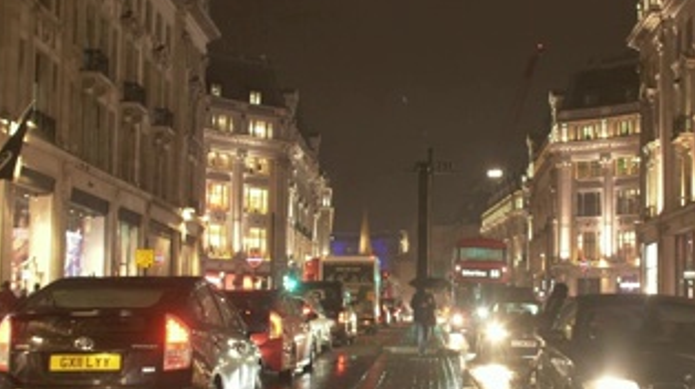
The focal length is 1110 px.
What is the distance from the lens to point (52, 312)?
32.0 feet

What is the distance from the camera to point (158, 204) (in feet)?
185

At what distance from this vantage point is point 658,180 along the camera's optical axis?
57227mm

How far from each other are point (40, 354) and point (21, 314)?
1.38 feet

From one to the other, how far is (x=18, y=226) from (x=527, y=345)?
22.2 metres

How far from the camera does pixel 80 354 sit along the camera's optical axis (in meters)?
9.54

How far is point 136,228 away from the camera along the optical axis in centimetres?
5303

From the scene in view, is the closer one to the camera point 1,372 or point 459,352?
point 1,372

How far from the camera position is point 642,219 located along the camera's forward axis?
5992 cm

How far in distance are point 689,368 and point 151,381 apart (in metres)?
4.62

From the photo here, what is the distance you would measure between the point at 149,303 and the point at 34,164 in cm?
2955

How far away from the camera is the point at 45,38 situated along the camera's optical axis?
4069cm

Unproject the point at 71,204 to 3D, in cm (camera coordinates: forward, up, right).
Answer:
(4273, -41, -1016)

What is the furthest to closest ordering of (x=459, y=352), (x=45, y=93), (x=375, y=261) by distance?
(x=375, y=261), (x=45, y=93), (x=459, y=352)

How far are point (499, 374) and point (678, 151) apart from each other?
114ft

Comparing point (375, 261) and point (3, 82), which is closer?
point (3, 82)

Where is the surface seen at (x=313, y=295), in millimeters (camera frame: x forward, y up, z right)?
(38222, -3446, -1150)

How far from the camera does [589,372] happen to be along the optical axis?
9.50 metres

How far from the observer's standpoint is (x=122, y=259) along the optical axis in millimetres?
50068

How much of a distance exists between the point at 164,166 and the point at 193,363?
50649 mm

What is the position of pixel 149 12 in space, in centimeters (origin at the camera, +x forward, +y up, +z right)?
(5698, 897, -968)

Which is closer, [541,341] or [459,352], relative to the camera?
[541,341]

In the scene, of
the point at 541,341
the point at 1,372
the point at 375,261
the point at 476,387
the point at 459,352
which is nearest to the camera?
the point at 1,372
